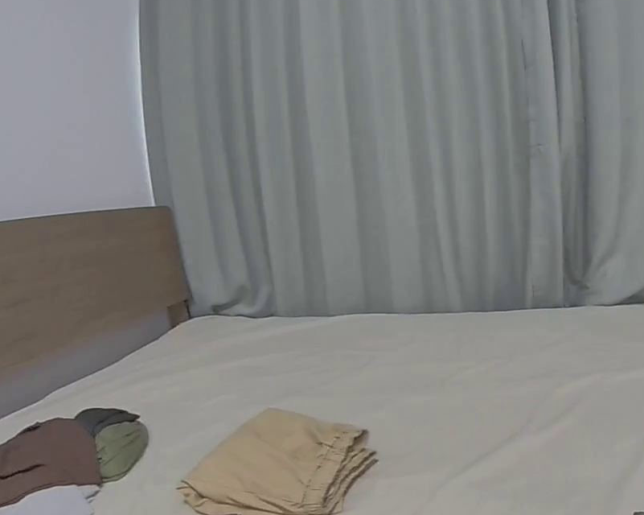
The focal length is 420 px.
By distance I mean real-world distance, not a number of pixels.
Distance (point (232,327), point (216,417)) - 0.7 metres
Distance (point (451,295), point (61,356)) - 1.3 metres
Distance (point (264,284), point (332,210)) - 0.4 metres
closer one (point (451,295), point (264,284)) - point (451,295)
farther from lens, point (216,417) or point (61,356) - point (61,356)
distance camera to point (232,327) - 1.5 metres
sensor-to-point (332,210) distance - 1.5 metres
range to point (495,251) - 1.4 metres
